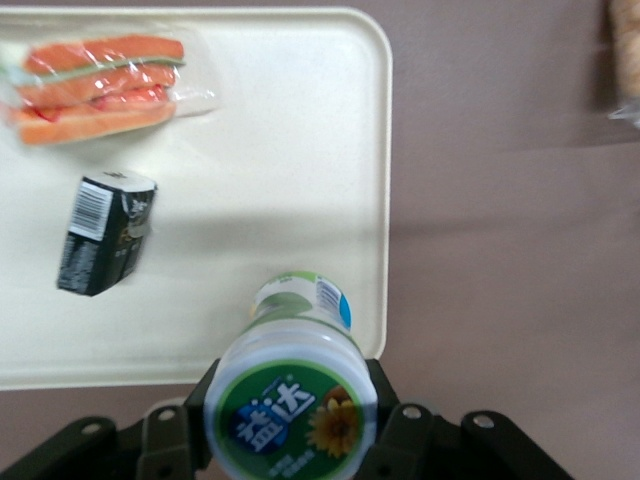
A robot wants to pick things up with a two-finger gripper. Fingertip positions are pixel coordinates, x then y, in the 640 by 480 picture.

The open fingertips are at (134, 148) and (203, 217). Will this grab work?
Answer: No

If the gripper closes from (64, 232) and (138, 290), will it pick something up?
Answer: Yes

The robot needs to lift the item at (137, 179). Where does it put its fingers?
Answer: [[65, 208], [161, 247]]

